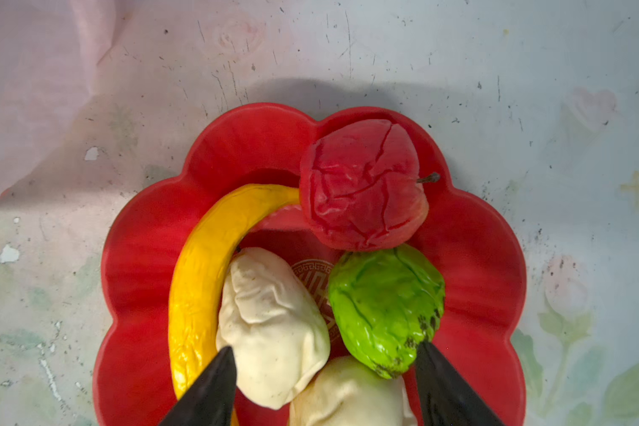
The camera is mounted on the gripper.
[request] Imagine a barrier running down the left edge of the frame. Which would be nearer to it sideways, the red fruit near 363,185 or the banana?
[reply] the banana
[request] If you convert top-origin pixel y to y-up coordinates using y' = height - y, which has the smaller y', the banana or the red fruit near 363,185?
[reply] the banana
[request] Reading the camera's view from left to right, is the gripper reached after the banana?
[reply] yes
[request] Splitting the photo down the middle, which half would be safe to throw away if the part of the red flower-shaped plate near 481,282 is needed, left or right?
[reply] left
